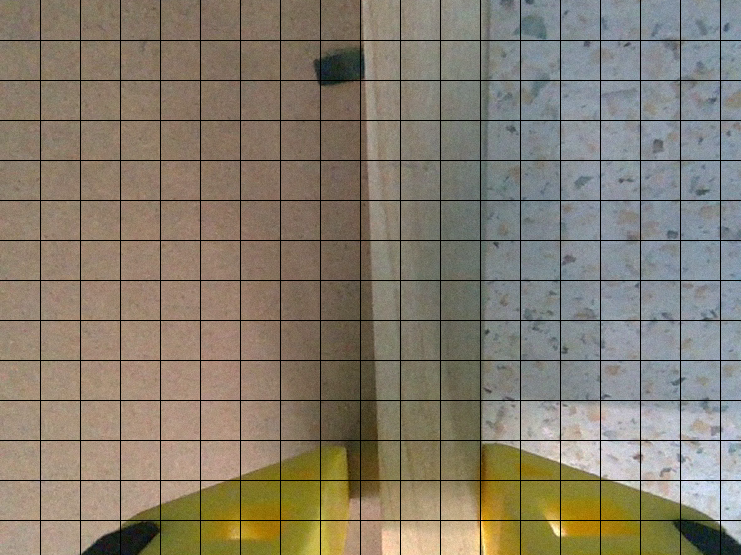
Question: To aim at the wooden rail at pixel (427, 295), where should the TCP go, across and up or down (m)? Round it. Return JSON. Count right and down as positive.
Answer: {"right_m": 0.00, "down_m": -0.04}

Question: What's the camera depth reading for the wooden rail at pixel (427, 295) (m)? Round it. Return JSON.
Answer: {"value_m": 0.08}

